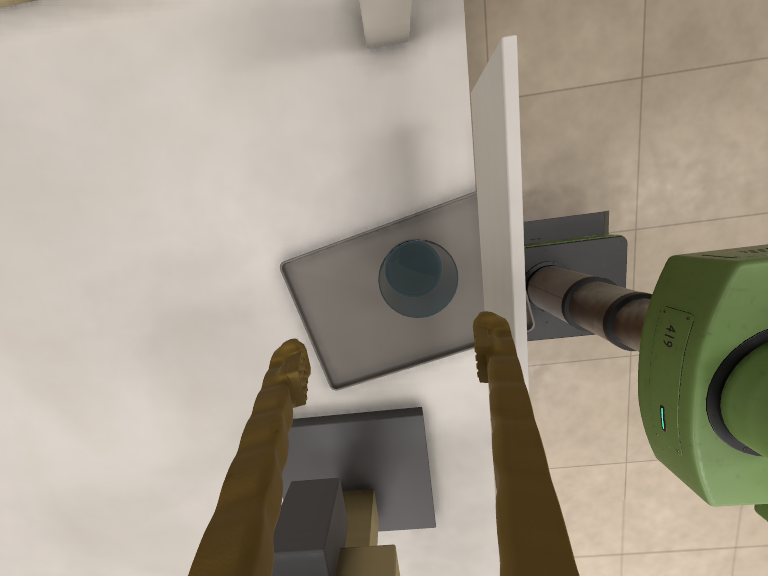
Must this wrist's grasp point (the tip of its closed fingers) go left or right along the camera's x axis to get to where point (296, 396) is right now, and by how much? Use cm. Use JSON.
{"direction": "left", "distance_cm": 4.5}

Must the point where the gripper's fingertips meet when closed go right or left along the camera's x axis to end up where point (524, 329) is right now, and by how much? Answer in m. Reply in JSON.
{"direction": "right", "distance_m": 0.136}

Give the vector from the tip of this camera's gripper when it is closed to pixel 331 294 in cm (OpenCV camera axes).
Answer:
(-9.1, -2.3, 30.8)

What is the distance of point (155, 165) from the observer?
0.450 meters

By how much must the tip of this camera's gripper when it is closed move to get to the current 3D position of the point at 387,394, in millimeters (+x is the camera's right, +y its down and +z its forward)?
(3, 158, 344)

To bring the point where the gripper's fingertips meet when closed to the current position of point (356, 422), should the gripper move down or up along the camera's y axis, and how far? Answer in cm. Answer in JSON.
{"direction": "down", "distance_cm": 20.1}

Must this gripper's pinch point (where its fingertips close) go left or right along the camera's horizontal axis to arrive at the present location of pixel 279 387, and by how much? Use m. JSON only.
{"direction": "left", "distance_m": 0.048}

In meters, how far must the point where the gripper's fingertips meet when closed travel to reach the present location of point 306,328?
0.338

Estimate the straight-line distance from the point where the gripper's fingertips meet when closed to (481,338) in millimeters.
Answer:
56

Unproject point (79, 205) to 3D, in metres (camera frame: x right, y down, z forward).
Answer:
(-0.496, -0.134, 0.467)

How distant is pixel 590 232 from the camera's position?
1.122m

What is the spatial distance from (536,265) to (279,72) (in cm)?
99.4

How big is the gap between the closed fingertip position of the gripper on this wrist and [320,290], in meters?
0.327

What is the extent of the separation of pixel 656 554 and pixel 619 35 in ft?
8.504

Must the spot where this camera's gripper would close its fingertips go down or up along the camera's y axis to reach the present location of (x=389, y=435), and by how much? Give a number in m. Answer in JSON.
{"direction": "down", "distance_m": 0.225}

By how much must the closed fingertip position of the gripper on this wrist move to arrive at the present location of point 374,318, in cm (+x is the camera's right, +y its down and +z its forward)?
(-1.9, 1.8, 31.4)

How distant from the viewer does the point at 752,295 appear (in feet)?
1.214

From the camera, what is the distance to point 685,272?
0.425 m

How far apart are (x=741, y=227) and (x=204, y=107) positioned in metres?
1.993

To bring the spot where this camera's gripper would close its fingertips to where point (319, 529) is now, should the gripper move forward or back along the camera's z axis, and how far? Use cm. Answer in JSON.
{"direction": "forward", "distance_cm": 11.0}
